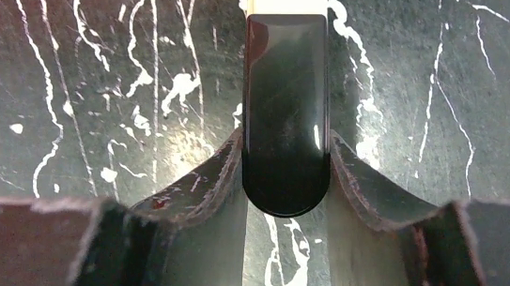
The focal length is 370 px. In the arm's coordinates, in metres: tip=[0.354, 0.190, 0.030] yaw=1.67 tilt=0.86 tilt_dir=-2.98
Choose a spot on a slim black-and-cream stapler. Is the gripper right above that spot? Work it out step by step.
Slim black-and-cream stapler: pixel (285, 88)
Where the gripper would land: (287, 140)
Error right in the picture ≈ 0.001 m
Error up in the picture ≈ 0.021 m
Picture right, in the arm's axes = (cos(yaw), sin(yaw)) = (cos(1.67), sin(1.67)) = (-0.099, 0.995)
Picture up, in the arm's axes = (-sin(yaw), cos(yaw)) = (-0.995, -0.099)
Move = error right * picture right + error up * picture up = 0.001 * (-0.099, 0.995) + 0.021 * (-0.995, -0.099) = (-0.021, -0.001) m
New position = tip + move = (0.354, 0.190) + (-0.021, -0.001) = (0.333, 0.189) m
Length of the move = sqrt((-0.021)^2 + (-0.001)^2) = 0.021 m
Lined up (within 0.02 m)? 0.021 >= 0.02, so no
